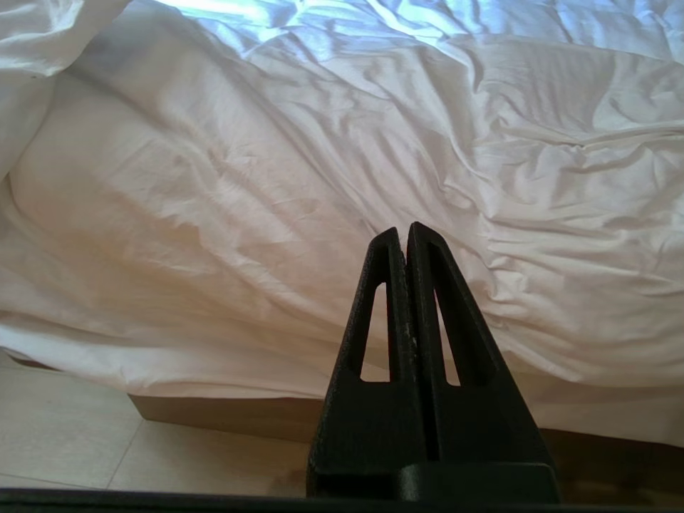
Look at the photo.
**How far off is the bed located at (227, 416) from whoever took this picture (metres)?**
0.806 m

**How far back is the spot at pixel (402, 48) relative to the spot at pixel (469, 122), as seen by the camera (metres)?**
0.123 m

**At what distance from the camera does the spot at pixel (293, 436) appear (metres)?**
0.818 m

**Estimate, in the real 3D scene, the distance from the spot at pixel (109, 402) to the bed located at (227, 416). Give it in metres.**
0.270 m

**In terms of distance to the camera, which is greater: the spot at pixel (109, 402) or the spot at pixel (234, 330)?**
The spot at pixel (109, 402)

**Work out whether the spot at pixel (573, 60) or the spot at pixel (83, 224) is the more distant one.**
The spot at pixel (573, 60)

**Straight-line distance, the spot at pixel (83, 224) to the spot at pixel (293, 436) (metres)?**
0.532 m

